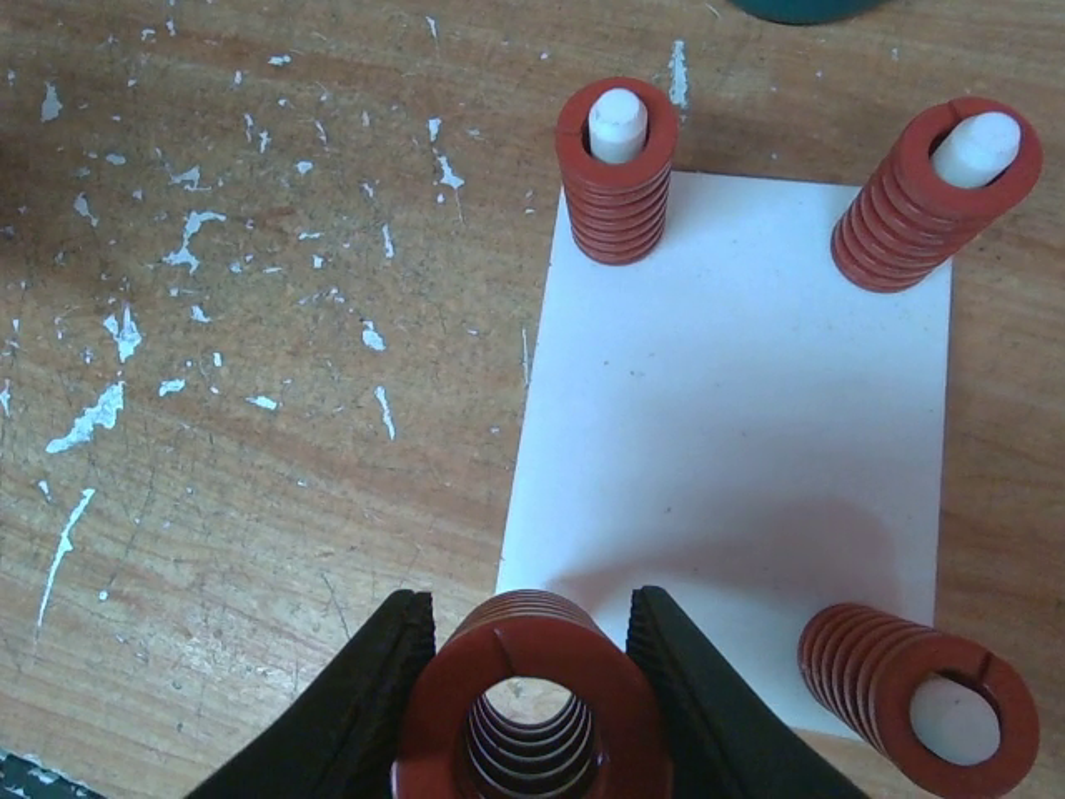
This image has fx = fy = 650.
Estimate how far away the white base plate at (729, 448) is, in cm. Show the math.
True span ≈ 11.8 cm
Edges: (527, 409), (939, 476)
Span in the image = √((939 - 527)² + (476 - 409)²) = 417 px
Depth = focal length × true span / span in the image = 650 × 11.8 / 417 = 18.4 cm
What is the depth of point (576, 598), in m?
0.19
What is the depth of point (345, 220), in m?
0.24
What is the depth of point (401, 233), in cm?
23.2
